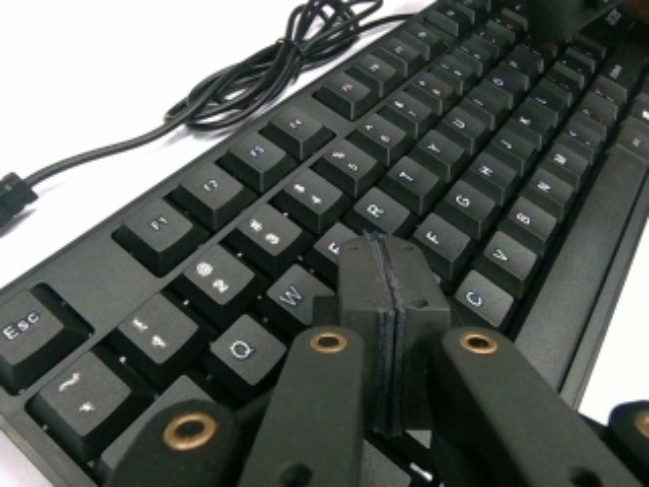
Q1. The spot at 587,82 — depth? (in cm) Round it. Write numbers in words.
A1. twenty centimetres

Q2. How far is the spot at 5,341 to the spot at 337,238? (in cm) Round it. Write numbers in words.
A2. eight centimetres

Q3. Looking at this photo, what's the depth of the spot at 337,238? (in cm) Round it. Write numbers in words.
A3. twelve centimetres

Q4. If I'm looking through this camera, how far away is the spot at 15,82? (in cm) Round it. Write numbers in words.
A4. seventeen centimetres

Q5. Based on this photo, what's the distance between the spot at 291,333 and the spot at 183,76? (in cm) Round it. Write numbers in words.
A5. thirteen centimetres

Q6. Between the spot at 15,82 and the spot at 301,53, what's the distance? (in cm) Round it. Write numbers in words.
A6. eleven centimetres

